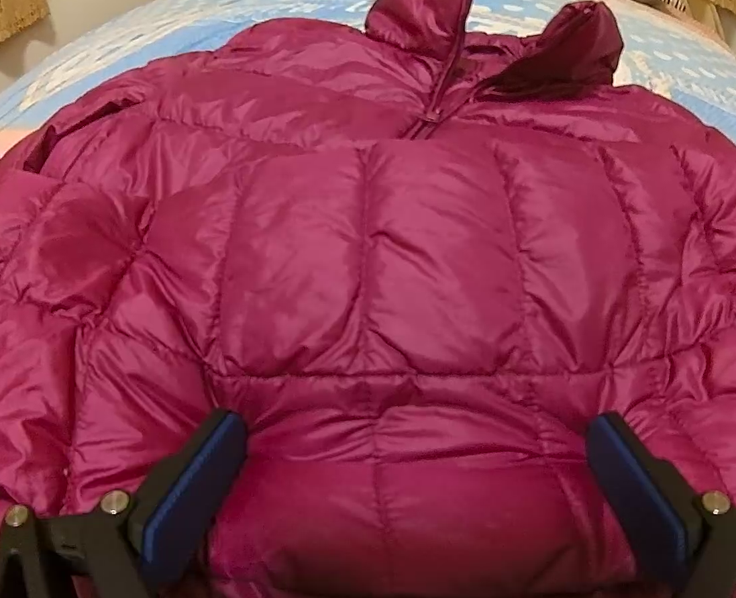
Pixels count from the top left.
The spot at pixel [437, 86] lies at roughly 22.1 centimetres from the camera.
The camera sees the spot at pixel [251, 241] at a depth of 12.2 centimetres.
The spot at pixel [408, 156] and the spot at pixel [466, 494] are 11.1 centimetres apart.
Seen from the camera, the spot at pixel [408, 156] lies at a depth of 14.0 centimetres.
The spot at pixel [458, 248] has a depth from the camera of 11.6 centimetres.
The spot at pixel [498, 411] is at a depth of 10.0 centimetres.
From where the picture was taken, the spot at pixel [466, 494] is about 8.6 centimetres away.
